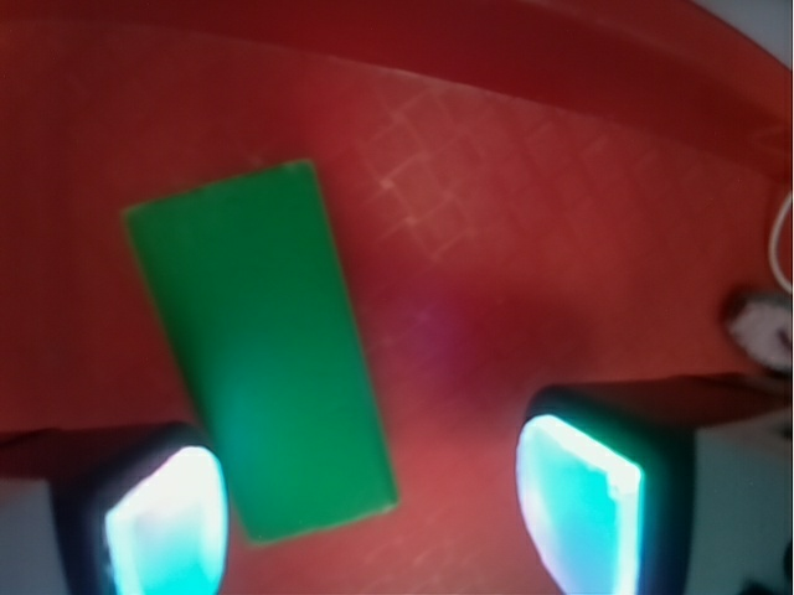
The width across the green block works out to 1.4in.
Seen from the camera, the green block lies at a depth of 2.9in.
